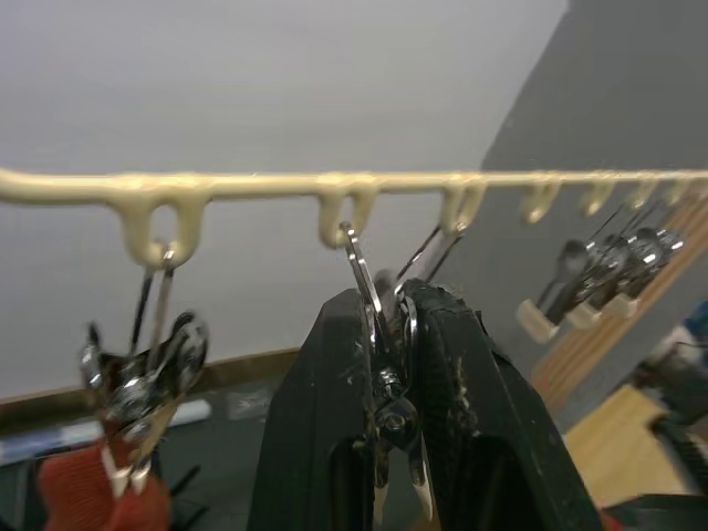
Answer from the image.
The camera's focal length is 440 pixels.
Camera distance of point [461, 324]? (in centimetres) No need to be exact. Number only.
8
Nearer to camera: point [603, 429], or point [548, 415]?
point [548, 415]
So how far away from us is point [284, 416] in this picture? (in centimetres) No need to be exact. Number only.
6
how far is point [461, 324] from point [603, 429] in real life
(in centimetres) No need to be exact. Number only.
49
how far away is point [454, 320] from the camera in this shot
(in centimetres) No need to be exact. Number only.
8
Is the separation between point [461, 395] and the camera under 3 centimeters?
Nope.
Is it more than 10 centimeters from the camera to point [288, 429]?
Nope.
